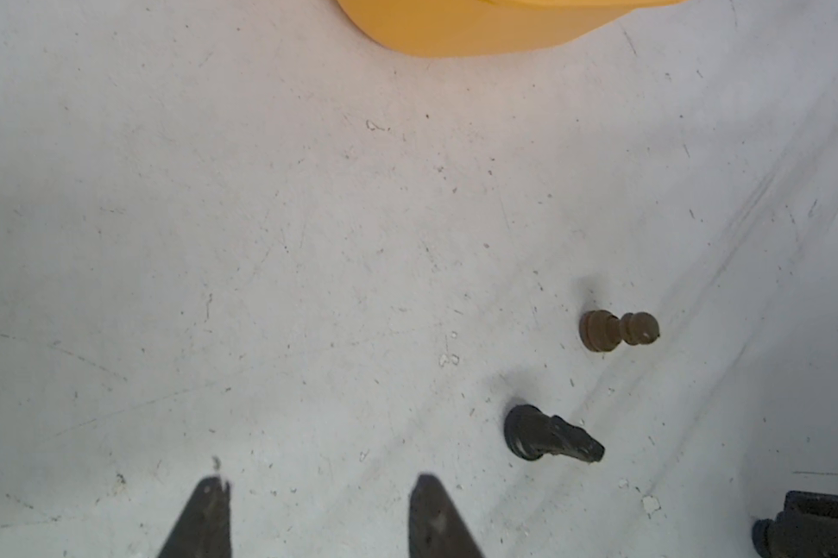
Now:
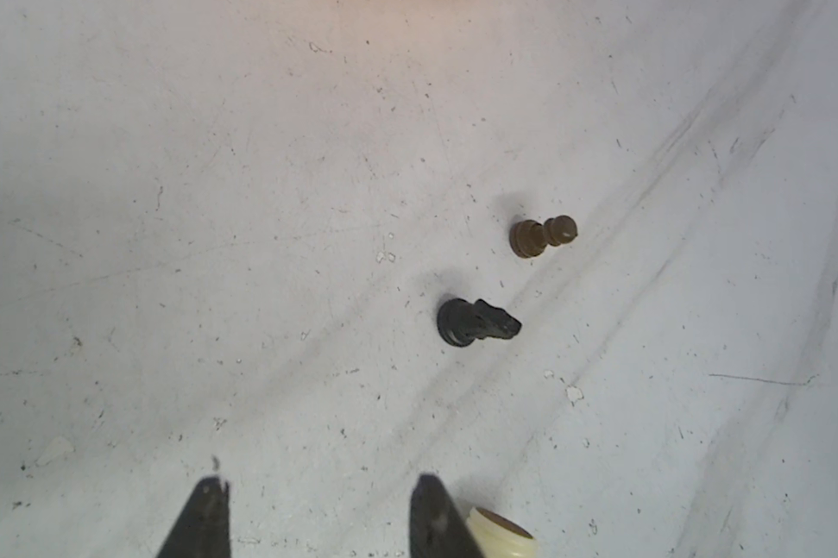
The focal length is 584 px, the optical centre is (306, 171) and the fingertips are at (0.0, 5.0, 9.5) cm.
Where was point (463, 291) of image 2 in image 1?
[532, 393]
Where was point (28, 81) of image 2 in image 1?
[70, 182]
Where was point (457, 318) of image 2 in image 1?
[528, 430]
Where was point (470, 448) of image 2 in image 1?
out of view
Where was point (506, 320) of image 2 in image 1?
[585, 442]
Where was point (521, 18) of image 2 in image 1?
[588, 80]
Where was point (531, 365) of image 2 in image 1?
[604, 474]
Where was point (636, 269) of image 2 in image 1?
[713, 356]
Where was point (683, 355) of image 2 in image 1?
[764, 452]
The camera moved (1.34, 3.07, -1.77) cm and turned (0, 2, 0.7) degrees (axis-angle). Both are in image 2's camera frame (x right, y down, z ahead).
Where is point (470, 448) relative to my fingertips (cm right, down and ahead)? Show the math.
Match in image 1: out of view, so can't triangulate
Depth ≈ 22.1 cm
Right of the camera ≈ 6.2 cm
Down from the camera ≈ 9.8 cm
Offset = (right, down, depth) − fingertips = (6.2, 9.8, 22.1) − (0.0, 5.0, 9.5) = (6.2, 4.8, 12.6) cm
Between the fingers? no
